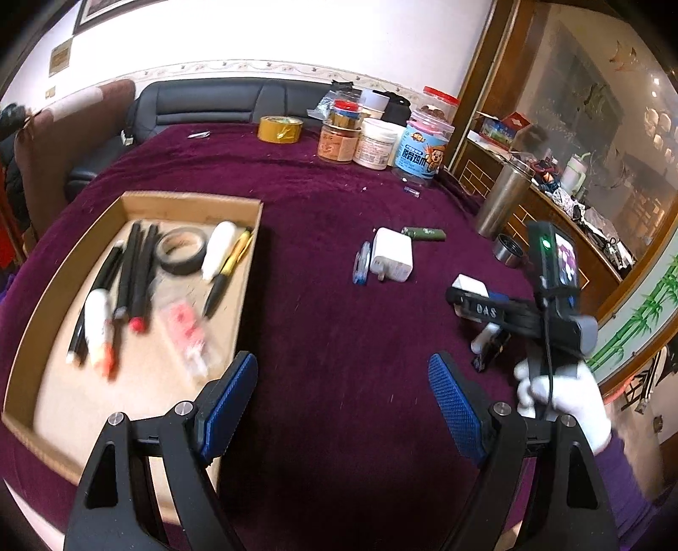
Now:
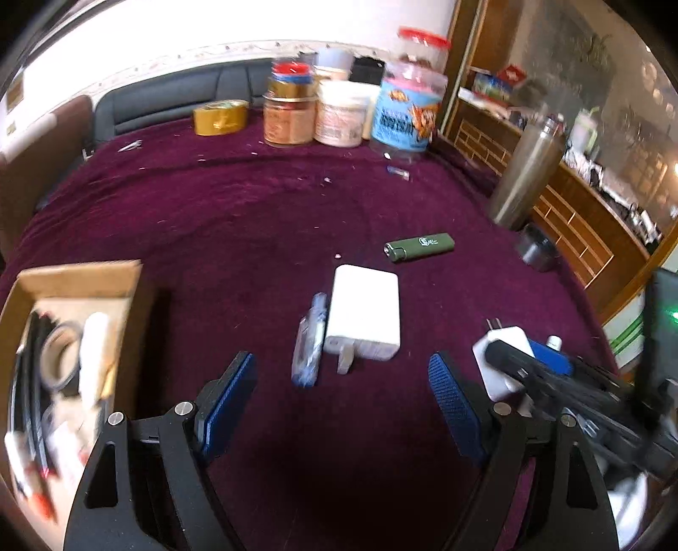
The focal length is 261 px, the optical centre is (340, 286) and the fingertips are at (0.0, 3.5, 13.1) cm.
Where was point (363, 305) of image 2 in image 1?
[393, 246]
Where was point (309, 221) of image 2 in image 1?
[355, 209]
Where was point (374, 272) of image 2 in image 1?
[399, 234]
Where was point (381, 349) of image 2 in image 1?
[401, 271]
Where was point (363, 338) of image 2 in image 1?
[394, 259]
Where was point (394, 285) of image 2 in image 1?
[409, 243]
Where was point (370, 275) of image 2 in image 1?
[397, 235]
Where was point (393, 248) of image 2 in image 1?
[407, 230]
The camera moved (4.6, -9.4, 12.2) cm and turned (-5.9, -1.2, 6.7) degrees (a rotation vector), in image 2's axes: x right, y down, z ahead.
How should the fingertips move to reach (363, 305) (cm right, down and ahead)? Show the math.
Match in image 1: (393, 246)
Lens distortion: small
Without the rotation = (393, 246) rotated by (5.9, 1.2, -6.7) degrees = (393, 211)
Disparity in y = 211 - 305 = -94 px
Pixels from centre = 211 - 286 = -75 px
Depth = (focal length · move down - pixels from centre · move ahead) / disparity = (261 · (-9.4) - (-75) · 12.2) / (-94) = (-2453.4 - (-915)) / (-94) = -1538.4 / (-94) = 16.4 cm
Right of the camera = (x - centre x) · depth / focal length = (363 - 340) · 16.4 / 261 = 1.4 cm
Down from the camera = (y - centre y) · depth / focal length = (305 - 286) · 16.4 / 261 = 1.2 cm
From the fingertips = (right, down, depth) - fingertips = (1.4, 1.2, 16.4) - (0.0, 3.5, 13.1) = (1.4, -2.3, 3.3) cm
If I closed now, would that point be between the fingertips? no
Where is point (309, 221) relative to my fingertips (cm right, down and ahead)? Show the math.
Match in image 1: (355, 209)
Lens distortion: small
Without the rotation = (355, 209) rotated by (5.9, 1.2, -6.7) degrees = (350, 177)
Disparity in y = 177 - 221 = -44 px
Pixels from centre = 177 - 286 = -109 px
Depth = (focal length · move down - pixels from centre · move ahead) / disparity = (261 · (-9.4) - (-109) · 12.2) / (-44) = (-2453.4 - (-1329.8)) / (-44) = -1123.6 / (-44) = 25.5 cm
Right of the camera ≈ -3.1 cm
Down from the camera ≈ -6.5 cm
From the fingertips = (right, down, depth) - fingertips = (-3.1, -6.5, 25.5) - (0.0, 3.5, 13.1) = (-3.1, -10.0, 12.4) cm
If I closed now, would that point be between the fingertips? no
